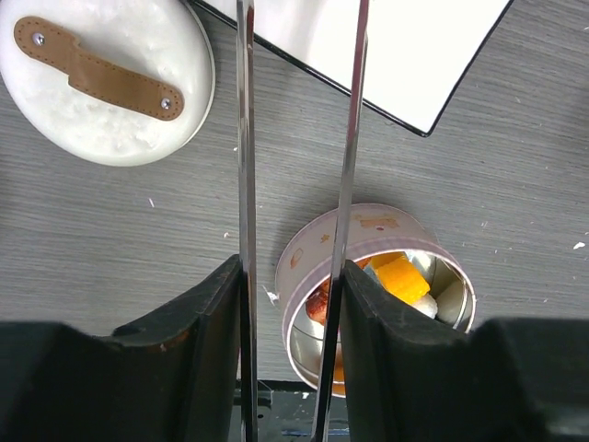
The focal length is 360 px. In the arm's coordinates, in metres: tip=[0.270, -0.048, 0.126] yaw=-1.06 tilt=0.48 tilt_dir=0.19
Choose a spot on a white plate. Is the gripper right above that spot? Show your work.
White plate: pixel (424, 41)
Spot straight below the gripper: (265, 179)
Offset right in the image ~ 0.093 m
Offset up in the image ~ 0.088 m
Image right, in the arm's axes = (cos(yaw), sin(yaw)) = (cos(-1.06), sin(-1.06)) = (0.489, -0.872)
Image up, in the arm's axes = (-sin(yaw), cos(yaw)) = (0.872, 0.489)
Move = offset right * image right + offset up * image up = 0.093 * (0.489, -0.872) + 0.088 * (0.872, 0.489) = (0.122, -0.038) m
New position = tip + move = (0.270, -0.048) + (0.122, -0.038) = (0.392, -0.086) m
Length of the move = sqrt(0.122**2 + (-0.038)**2) = 0.128 m
Lined up (within 0.02 m)? 0.128 >= 0.02, so no
